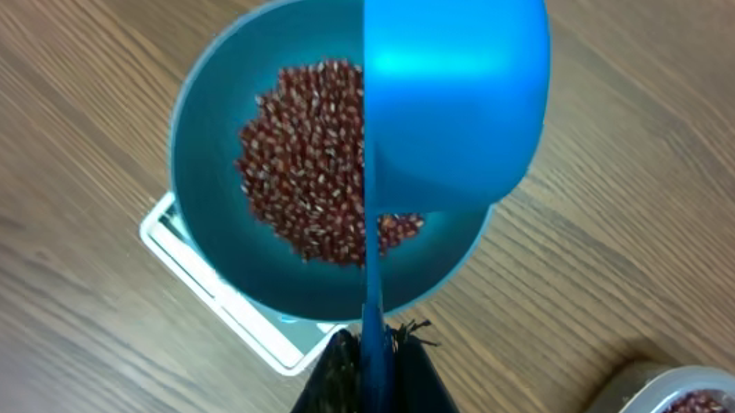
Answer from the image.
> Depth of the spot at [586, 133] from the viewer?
315 mm
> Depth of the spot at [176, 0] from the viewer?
329 mm
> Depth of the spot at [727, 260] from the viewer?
312 mm
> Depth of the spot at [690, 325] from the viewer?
315 mm
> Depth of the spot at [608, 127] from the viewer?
313 mm
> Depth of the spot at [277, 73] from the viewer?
272 mm
